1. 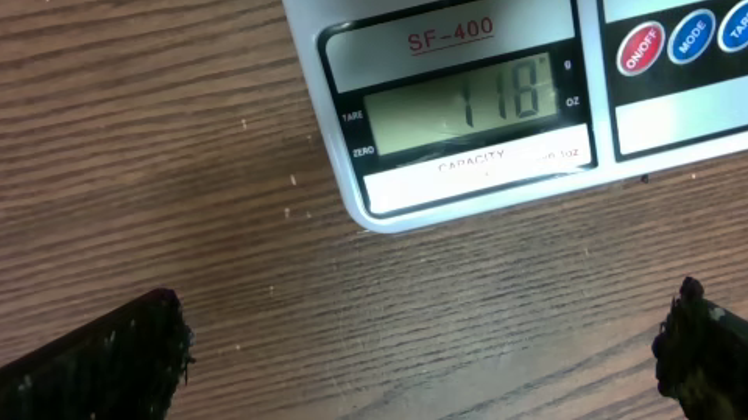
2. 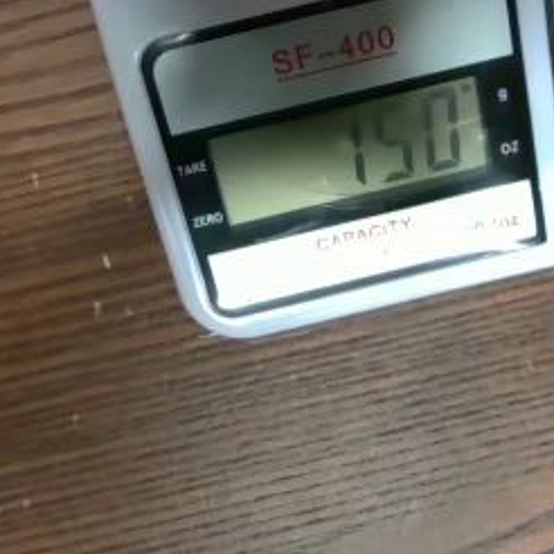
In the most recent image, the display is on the right.
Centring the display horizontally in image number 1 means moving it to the left.
